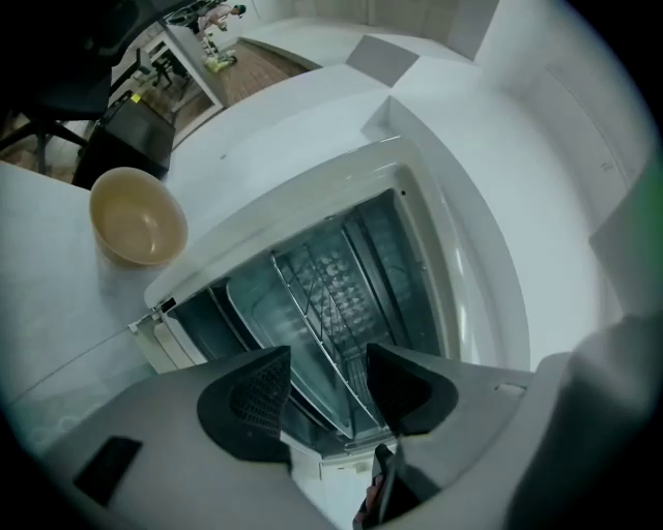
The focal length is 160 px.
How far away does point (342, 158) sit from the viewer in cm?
7.6

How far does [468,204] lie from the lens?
0.445 m

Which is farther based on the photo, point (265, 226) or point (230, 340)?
point (230, 340)

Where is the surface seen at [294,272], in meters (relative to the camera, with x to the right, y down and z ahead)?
(-0.081, 0.013, 0.337)

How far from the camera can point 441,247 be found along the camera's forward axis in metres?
0.087

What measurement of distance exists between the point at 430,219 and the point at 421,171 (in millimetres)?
30

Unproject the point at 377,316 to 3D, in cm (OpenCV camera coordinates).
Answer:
(11.3, 12.1, 36.7)

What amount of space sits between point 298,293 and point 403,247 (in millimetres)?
275

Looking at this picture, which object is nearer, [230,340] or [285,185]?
[285,185]

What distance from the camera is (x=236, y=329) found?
16.4 centimetres

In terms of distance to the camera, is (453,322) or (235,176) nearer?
(453,322)

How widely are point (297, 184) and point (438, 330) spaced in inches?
6.01

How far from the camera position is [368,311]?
36.6cm

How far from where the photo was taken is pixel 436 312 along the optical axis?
107mm

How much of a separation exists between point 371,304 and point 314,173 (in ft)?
1.099

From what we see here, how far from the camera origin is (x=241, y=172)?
1.665ft

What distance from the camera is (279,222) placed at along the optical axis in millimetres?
83

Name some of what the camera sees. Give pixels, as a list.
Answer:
- wire rack (334, 295)
- bowl (138, 216)
- baking tray (259, 305)
